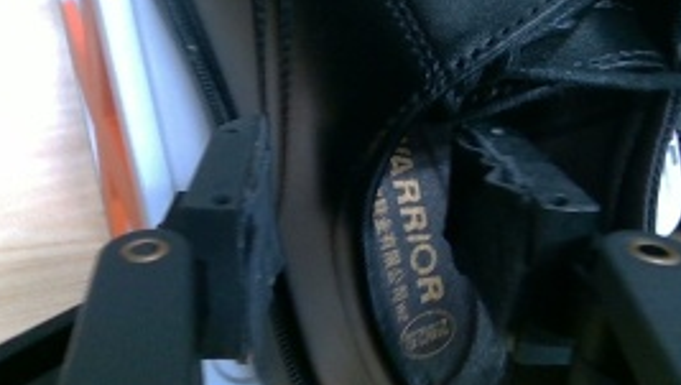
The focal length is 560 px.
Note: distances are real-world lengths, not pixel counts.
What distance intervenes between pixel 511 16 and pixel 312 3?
43 mm

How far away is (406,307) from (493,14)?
71mm

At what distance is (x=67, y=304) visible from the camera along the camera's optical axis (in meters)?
0.308

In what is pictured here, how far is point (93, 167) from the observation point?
309 mm

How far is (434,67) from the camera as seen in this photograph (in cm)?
10.8

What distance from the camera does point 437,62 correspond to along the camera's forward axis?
0.356ft

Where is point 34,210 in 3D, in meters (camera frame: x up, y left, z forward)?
(-0.010, 0.169, 0.296)

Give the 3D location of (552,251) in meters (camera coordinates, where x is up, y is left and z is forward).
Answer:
(-0.008, -0.030, 0.080)

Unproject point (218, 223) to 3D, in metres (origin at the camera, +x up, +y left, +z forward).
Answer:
(-0.004, 0.017, 0.074)

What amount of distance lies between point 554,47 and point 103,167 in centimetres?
23.7

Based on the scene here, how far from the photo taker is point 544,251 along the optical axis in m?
0.080

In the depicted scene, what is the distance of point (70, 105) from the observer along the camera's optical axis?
30.0 centimetres

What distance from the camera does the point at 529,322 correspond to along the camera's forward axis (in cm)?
8.5

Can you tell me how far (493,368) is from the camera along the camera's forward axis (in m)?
0.141

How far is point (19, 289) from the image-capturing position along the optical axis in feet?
0.970
